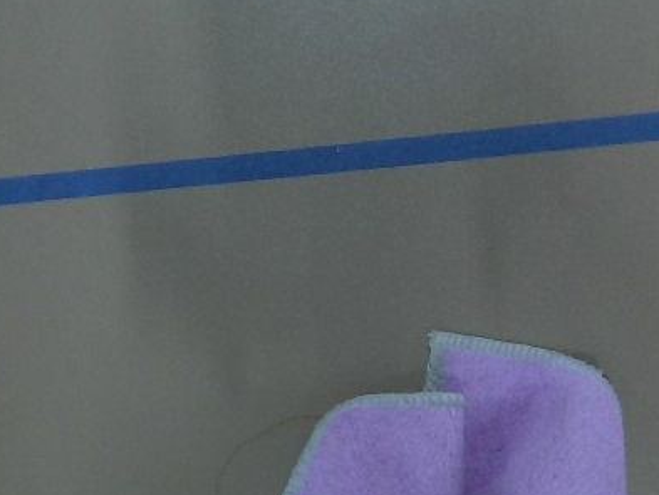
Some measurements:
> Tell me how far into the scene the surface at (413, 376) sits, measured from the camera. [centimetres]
27.5 cm.
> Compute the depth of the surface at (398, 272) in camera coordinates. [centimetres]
27.7 cm.
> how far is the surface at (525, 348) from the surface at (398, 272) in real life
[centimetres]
5.2 cm.
